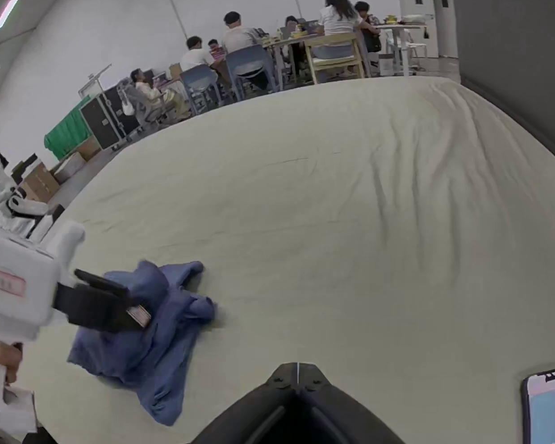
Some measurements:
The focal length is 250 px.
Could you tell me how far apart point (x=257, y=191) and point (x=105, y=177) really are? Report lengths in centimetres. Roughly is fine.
108 centimetres or so.
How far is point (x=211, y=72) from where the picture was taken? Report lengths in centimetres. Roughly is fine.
About 302 centimetres.
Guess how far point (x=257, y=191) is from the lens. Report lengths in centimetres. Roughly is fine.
51 centimetres.
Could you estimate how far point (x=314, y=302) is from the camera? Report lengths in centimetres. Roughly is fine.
Somewhere near 29 centimetres.
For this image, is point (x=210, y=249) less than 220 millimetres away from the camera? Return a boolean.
False
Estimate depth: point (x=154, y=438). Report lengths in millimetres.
About 202 millimetres from the camera.
